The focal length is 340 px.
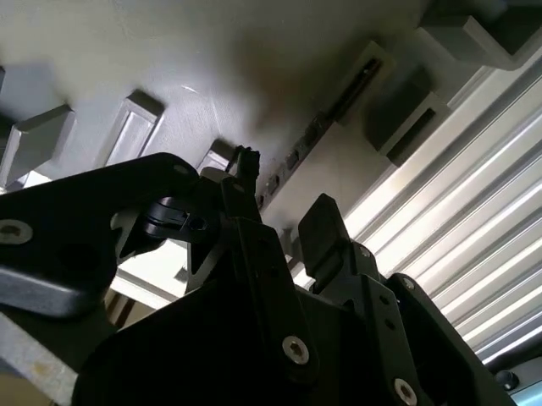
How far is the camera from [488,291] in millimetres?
246

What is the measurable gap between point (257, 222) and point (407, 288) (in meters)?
0.053

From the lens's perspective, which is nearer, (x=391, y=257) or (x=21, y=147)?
(x=21, y=147)

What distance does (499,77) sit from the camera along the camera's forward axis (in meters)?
0.172

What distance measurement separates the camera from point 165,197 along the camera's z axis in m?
0.094

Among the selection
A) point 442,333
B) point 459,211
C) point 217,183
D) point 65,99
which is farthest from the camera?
point 459,211

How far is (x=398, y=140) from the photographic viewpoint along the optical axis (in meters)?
0.159

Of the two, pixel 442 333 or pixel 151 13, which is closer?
pixel 442 333

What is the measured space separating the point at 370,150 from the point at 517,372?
233 mm

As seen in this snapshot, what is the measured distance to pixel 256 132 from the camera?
0.178m

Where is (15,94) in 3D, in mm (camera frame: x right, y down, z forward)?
(-129, -55, 168)

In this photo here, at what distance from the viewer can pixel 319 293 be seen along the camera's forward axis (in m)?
0.120

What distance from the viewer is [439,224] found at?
8.55 inches

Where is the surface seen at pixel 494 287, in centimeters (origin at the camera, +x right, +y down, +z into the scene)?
(16.5, 6.3, 24.4)

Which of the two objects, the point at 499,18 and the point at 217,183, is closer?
the point at 217,183

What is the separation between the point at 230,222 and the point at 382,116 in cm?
11.7

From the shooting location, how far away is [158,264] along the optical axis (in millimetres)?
232

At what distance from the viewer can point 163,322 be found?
66mm

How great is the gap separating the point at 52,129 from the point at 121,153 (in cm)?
3.4

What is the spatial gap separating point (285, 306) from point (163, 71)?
0.137 meters

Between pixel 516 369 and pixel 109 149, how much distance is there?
0.340 meters

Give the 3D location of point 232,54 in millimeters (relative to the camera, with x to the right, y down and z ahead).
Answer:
(-18, -71, 160)

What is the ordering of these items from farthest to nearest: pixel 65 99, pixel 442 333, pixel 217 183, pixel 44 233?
pixel 65 99, pixel 217 183, pixel 442 333, pixel 44 233
